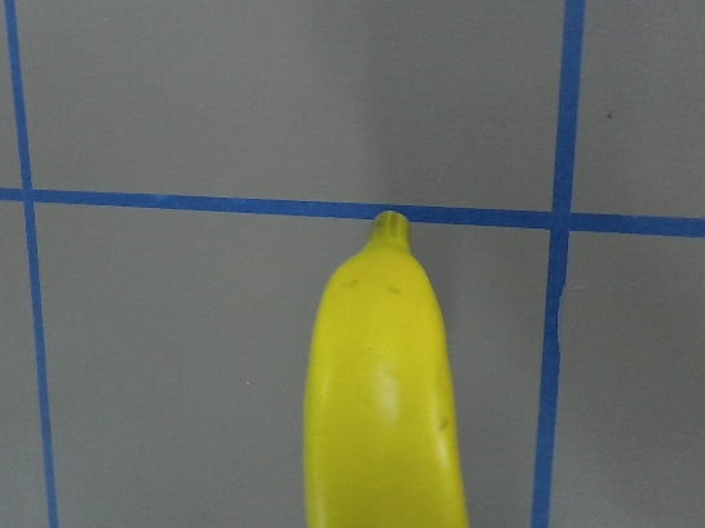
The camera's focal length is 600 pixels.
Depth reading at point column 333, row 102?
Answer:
37 centimetres.
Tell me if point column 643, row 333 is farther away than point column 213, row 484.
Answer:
Nope.
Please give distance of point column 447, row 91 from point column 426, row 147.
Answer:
3 centimetres.
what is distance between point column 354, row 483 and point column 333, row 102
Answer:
28 centimetres.
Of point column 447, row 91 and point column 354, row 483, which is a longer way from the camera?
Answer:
Point column 447, row 91.
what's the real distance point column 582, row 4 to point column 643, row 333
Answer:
18 centimetres.
